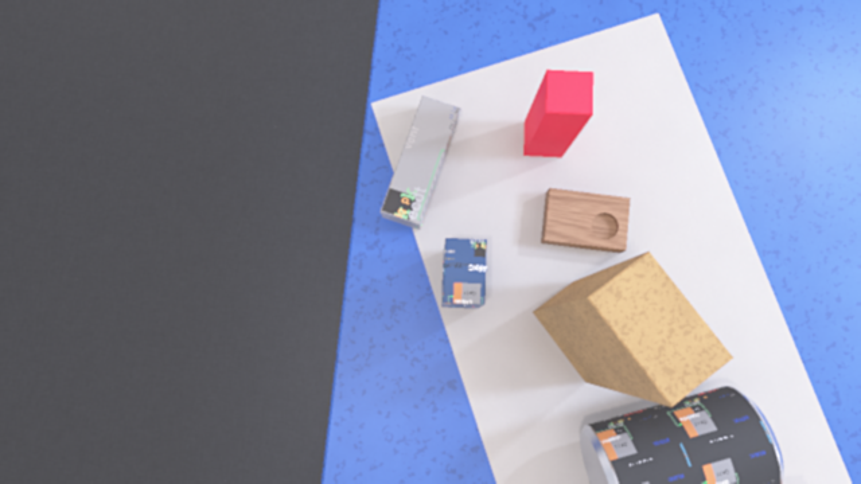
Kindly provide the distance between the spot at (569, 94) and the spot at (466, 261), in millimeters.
126
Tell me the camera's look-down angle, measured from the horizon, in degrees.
81
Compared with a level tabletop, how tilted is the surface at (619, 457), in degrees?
31
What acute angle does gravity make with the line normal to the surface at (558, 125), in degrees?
90
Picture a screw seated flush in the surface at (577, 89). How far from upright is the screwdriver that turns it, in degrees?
0
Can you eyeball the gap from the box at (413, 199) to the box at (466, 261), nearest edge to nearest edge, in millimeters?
24
